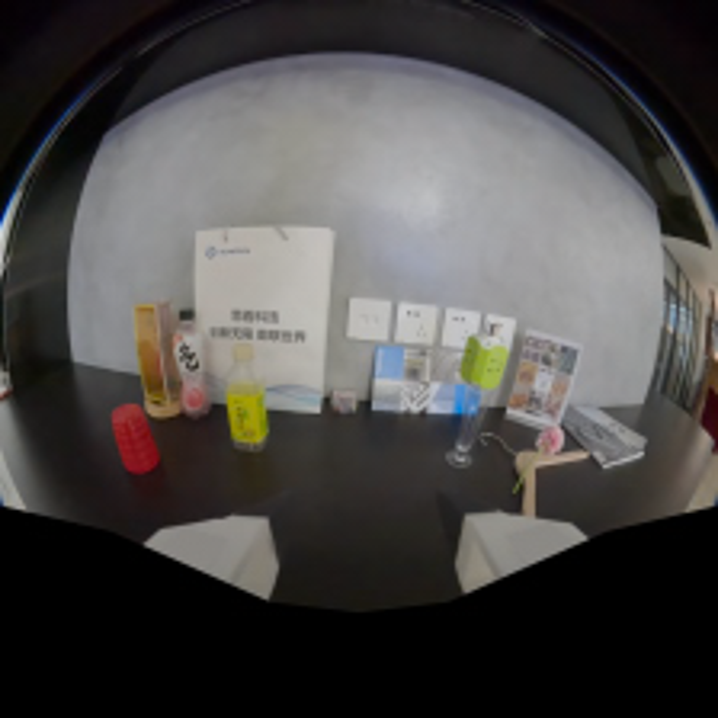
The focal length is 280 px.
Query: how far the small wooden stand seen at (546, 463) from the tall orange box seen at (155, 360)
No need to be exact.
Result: 75cm
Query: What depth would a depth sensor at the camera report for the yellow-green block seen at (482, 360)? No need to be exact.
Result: 35cm
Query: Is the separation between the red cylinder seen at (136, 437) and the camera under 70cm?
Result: yes
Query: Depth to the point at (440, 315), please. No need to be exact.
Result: 58cm
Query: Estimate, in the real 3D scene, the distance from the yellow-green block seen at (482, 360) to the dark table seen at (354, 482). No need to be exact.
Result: 25cm
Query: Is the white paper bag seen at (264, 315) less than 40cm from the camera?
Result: no
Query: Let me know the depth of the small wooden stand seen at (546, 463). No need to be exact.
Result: 40cm
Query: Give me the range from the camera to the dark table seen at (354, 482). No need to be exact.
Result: 37cm
